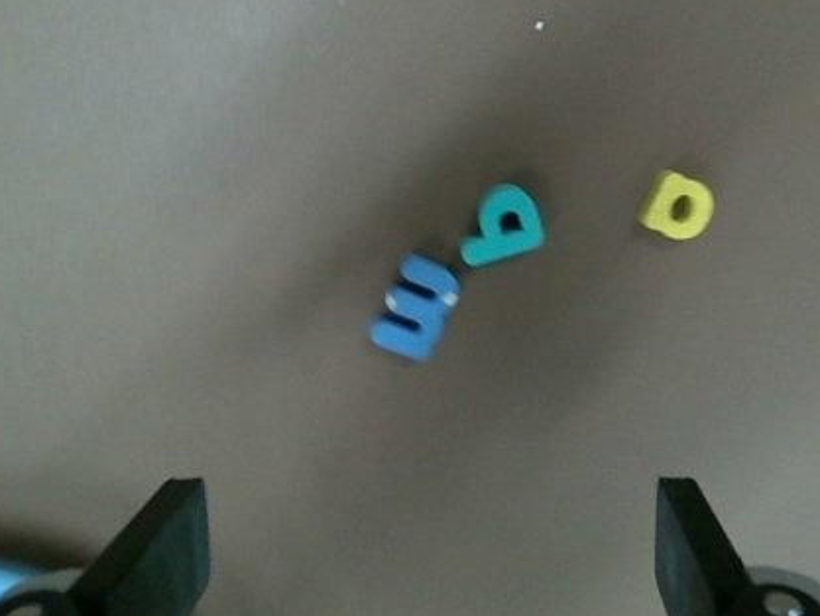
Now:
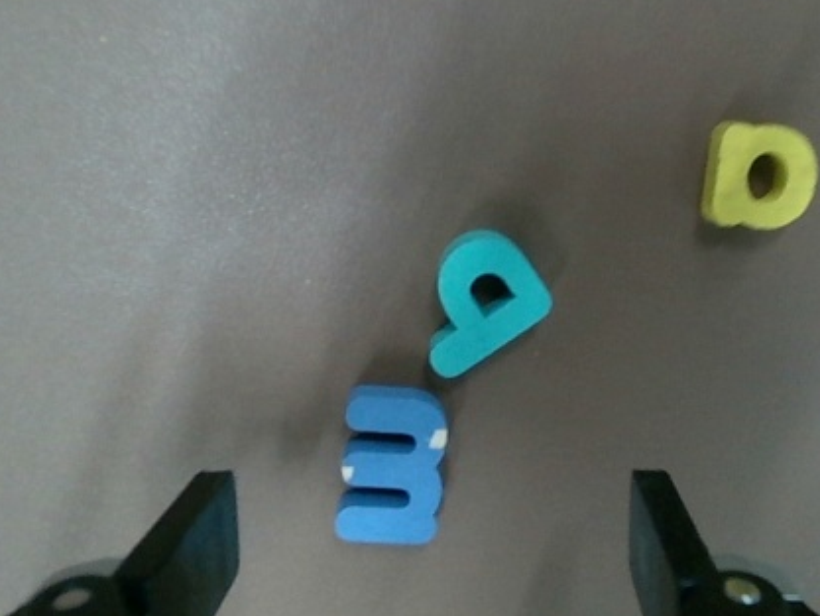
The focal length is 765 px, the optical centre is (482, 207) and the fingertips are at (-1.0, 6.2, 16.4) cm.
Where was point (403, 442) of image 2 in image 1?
[426, 294]
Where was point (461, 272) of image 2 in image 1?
[496, 206]
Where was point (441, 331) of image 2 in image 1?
[474, 237]
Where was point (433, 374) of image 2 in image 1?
[460, 260]
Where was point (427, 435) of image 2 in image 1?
[443, 294]
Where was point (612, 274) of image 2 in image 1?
[579, 235]
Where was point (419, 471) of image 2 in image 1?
[431, 315]
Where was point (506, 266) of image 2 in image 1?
[523, 211]
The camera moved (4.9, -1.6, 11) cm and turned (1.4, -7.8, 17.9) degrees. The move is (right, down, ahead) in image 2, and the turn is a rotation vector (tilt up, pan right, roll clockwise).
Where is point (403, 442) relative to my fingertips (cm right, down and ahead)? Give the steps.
Same point in image 1: (426, 294)
Lens distortion: small
Without the rotation = (426, 294) rotated by (-1.4, 7.8, -17.9) degrees = (561, 310)
Disparity in x = 561 - 403 = 158 px
Pixels from centre = 561 - 482 = 79 px
Depth = (focal length · move right - pixels from centre · move ahead) / disparity = (765 · 4.9 - 79 · 11) / 158 = (3748.5 - 869) / 158 = 2879.5 / 158 = 18.2 cm
Right of the camera = (x - centre x) · depth / focal length = (403 - 482) · 18.2 / 765 = -1.9 cm
Down from the camera = (y - centre y) · depth / focal length = (442 - 207) · 18.2 / 765 = 5.6 cm
Offset = (right, down, depth) - fingertips = (-1.9, 5.6, 18.2) - (-1.0, 6.2, 16.4) = (-0.9, -0.6, 1.8) cm
Between the fingers? no
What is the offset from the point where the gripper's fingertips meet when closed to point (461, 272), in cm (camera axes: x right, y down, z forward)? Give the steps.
Same point in image 1: (496, 206)
Lens distortion: small
Without the rotation = (496, 206) rotated by (-1.4, 7.8, -17.9) degrees = (601, 204)
Disparity in x = 601 - 461 = 140 px
Pixels from centre = 601 - 482 = 119 px
Depth = (focal length · move right - pixels from centre · move ahead) / disparity = (765 · 4.9 - 119 · 11) / 140 = (3748.5 - 1309) / 140 = 2439.5 / 140 = 17.4 cm
Right of the camera = (x - centre x) · depth / focal length = (461 - 482) · 17.4 / 765 = -0.5 cm
Down from the camera = (y - centre y) · depth / focal length = (272 - 207) · 17.4 / 765 = 1.5 cm
Offset = (right, down, depth) - fingertips = (-0.5, 1.5, 17.4) - (-1.0, 6.2, 16.4) = (0.5, -4.7, 1.0) cm
Between the fingers? no
